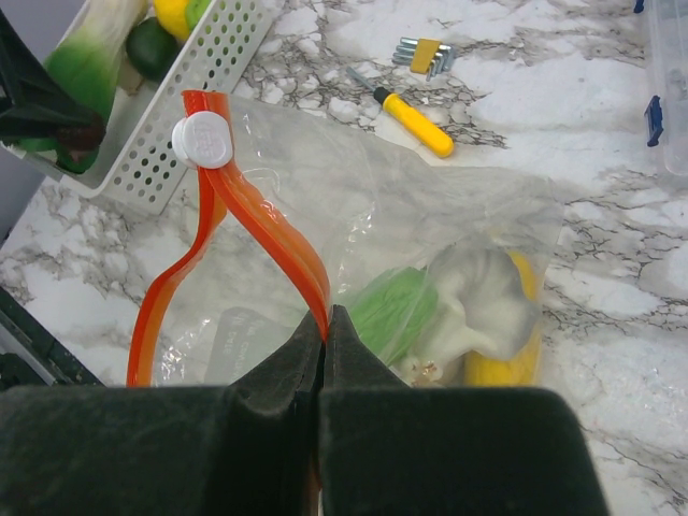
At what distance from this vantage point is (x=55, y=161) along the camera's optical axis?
1.405 ft

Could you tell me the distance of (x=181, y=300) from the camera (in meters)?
0.432

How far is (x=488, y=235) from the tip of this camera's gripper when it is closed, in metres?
0.229

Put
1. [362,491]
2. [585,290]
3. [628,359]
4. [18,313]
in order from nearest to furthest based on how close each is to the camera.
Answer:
[362,491]
[628,359]
[585,290]
[18,313]

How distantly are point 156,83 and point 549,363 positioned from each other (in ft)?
1.764

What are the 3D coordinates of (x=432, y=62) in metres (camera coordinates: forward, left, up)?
(0.399, -0.082, 0.188)

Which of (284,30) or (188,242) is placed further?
(284,30)

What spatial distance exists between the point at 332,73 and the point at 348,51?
3.0 cm

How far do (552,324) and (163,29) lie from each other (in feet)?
1.719

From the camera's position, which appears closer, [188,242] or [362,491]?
[362,491]

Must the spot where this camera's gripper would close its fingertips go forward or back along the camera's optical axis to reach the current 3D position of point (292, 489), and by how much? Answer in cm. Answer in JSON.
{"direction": "back", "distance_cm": 8.5}

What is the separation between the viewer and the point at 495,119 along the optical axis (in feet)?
1.200

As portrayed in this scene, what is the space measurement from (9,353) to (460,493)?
0.634 metres

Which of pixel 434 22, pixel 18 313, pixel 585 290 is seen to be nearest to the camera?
pixel 585 290

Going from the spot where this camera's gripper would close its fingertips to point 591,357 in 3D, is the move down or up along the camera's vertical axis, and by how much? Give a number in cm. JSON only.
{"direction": "down", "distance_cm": 4.8}

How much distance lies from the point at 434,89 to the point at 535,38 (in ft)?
0.319

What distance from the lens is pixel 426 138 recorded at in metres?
0.369

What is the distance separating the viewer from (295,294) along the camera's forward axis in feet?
1.272

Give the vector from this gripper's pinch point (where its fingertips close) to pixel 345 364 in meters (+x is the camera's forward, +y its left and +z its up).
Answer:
(-0.058, -0.006, -0.003)

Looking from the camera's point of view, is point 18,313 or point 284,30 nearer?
point 284,30

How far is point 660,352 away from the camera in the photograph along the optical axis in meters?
0.278

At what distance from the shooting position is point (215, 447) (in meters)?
0.034

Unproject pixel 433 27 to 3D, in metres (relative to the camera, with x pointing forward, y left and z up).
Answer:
(0.415, -0.086, 0.231)

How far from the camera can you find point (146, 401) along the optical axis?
3.3 cm

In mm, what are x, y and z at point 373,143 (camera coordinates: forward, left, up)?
(402, -26, 111)

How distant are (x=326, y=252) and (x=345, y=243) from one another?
0.065ft

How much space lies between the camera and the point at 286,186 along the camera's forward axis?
0.424 m
